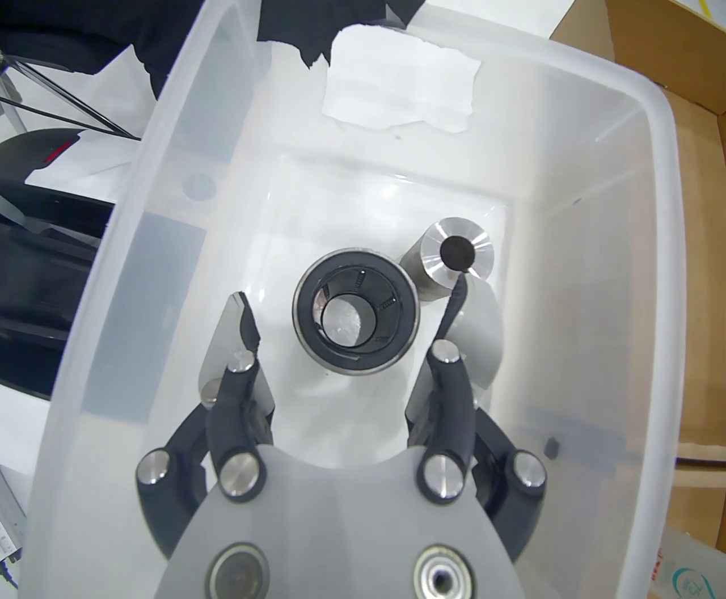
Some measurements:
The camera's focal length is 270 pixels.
Which of the torn white label @ <397, 91> and the surface at <426, 316> is at the greater distance from the camera?
It would be the surface at <426, 316>.
From this vantage point, how far off is the surface at <402, 25>? Roughly is fine.
Its depth is about 10 cm.
I'm wondering how far the surface at <426, 316> is from the torn white label @ <397, 91>. Roughly is fine.
Around 13 cm.
Estimate depth: the surface at <351, 407>. Roughly is fine.
It's 17 cm away.
the depth at the surface at <504, 397>? Roughly is fine.
It's about 16 cm away.
Camera-to-surface at <628, 396> range? Roughly is fine.
Maybe 9 cm.
What distance separates the surface at <501, 404> from the camera? Roughly is fine.
About 17 cm from the camera.
